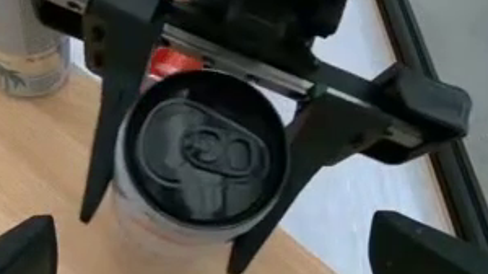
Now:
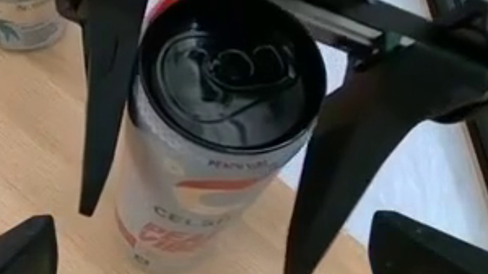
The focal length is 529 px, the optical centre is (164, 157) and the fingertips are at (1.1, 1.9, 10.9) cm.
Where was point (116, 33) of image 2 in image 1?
[121, 87]
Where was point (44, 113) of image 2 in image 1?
[49, 153]
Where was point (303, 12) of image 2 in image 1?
[263, 72]
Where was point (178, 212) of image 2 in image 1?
[165, 241]
